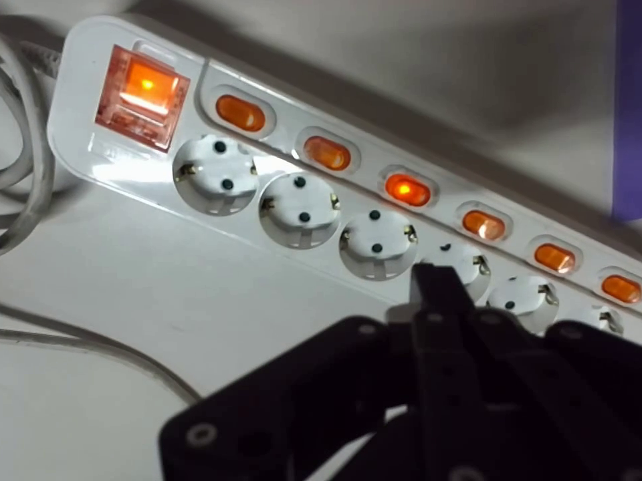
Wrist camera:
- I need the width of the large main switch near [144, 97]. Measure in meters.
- The real-world width of the large main switch near [144, 97] is close to 0.033 meters.
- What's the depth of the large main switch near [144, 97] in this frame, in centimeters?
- The estimated depth of the large main switch near [144, 97] from the camera is 21.2 centimeters.
